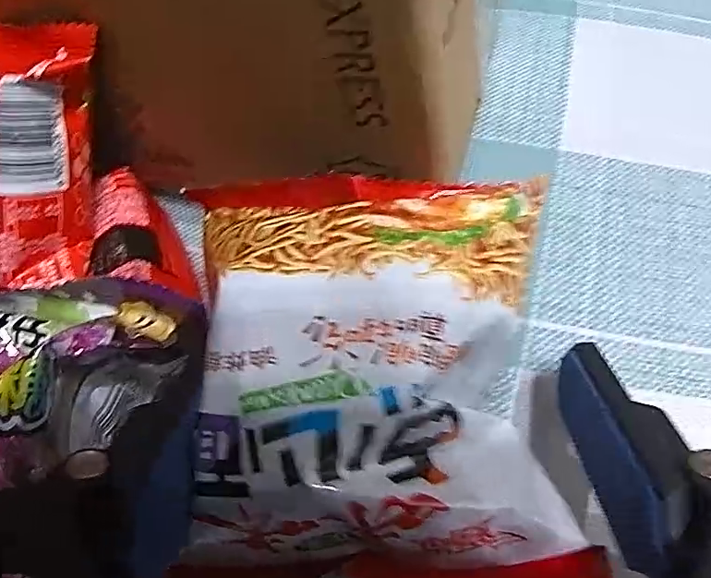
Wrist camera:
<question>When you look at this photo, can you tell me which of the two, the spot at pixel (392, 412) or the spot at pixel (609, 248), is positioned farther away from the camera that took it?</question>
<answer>The spot at pixel (609, 248)</answer>
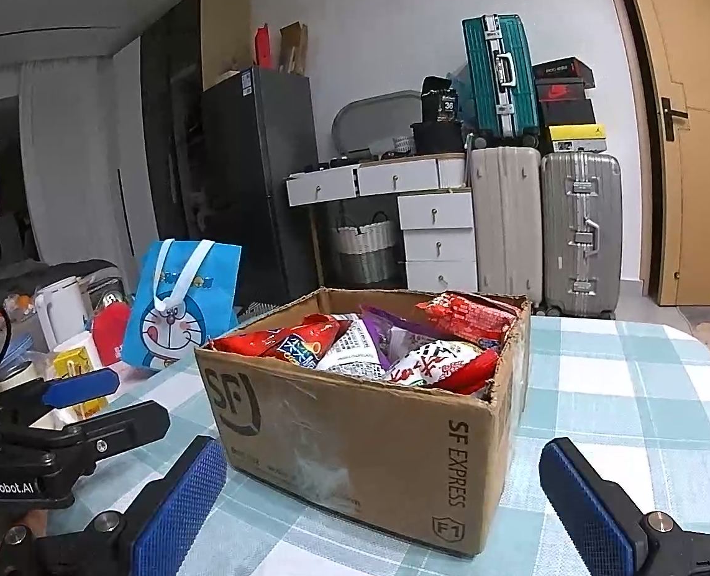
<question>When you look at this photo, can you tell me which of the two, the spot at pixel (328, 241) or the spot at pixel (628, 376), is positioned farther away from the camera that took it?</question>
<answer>The spot at pixel (328, 241)</answer>
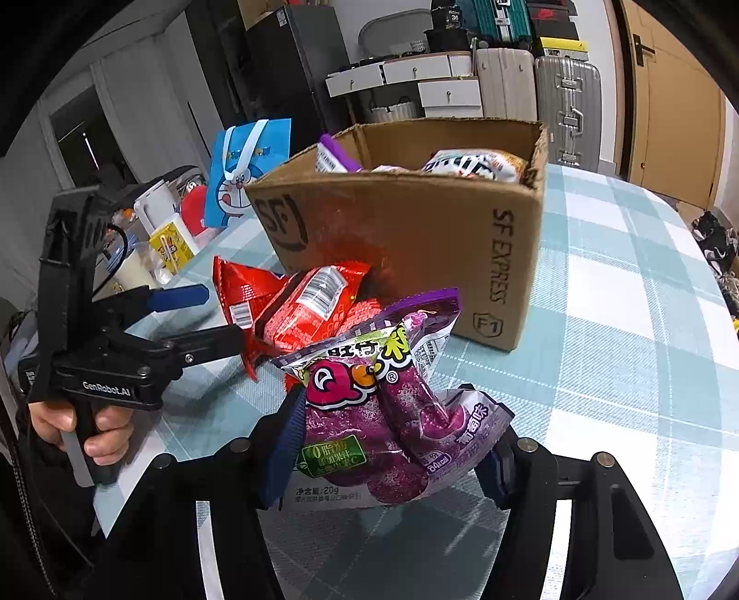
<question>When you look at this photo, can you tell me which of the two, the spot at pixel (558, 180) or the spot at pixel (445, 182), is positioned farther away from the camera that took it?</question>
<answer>The spot at pixel (558, 180)</answer>
